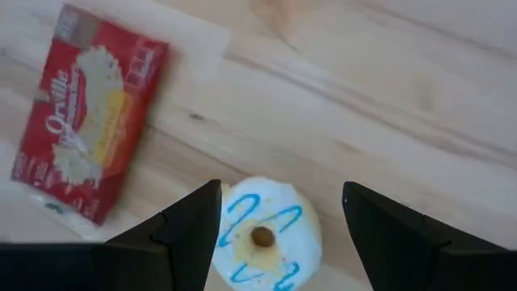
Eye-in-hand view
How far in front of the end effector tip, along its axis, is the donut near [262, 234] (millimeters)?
56 millimetres.
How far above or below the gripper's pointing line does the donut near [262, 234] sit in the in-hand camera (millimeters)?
68 millimetres down.
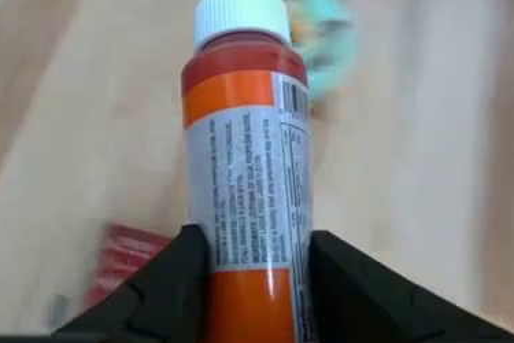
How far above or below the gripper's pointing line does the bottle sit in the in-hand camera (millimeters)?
18 millimetres up.
